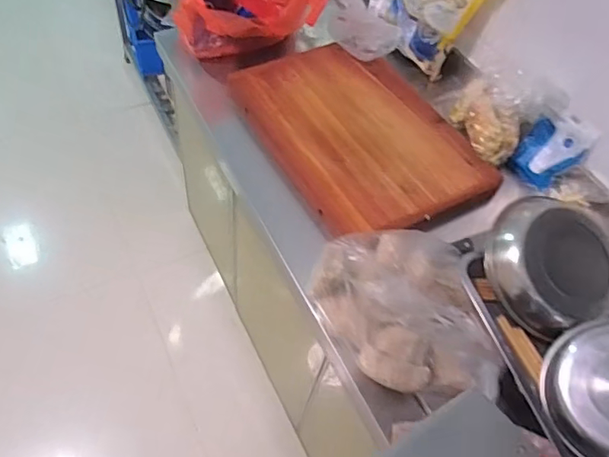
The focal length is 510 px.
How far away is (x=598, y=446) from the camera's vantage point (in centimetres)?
66.3

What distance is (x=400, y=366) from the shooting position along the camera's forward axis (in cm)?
70.5

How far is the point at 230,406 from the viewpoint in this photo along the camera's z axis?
146.1 cm

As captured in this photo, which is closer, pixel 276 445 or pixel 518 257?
pixel 518 257

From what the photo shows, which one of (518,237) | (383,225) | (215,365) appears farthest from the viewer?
(215,365)

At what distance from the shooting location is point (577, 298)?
0.758m

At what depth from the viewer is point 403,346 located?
2.314 ft

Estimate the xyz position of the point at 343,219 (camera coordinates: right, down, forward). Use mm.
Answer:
(66, -15, 880)

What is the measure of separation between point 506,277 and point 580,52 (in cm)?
48.4

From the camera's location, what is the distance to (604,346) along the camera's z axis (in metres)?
0.693

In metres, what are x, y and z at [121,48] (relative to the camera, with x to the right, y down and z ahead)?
(-0.827, -0.812, 2.236)

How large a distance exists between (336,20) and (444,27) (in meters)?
0.231

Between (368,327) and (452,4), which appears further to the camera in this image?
(452,4)

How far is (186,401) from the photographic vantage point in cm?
150.6

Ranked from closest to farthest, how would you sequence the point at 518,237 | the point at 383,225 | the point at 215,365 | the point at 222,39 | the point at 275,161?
the point at 518,237, the point at 383,225, the point at 275,161, the point at 222,39, the point at 215,365

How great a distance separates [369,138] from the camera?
0.988m

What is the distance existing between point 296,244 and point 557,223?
56.6cm

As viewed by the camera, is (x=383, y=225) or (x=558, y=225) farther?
(x=383, y=225)

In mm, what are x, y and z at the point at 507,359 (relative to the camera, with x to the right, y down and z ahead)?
(270, 176, 707)

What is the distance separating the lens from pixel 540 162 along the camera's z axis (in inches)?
39.66

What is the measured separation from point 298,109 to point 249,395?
0.847 meters

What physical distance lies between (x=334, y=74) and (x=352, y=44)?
0.104 metres

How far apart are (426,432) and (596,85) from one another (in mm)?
783
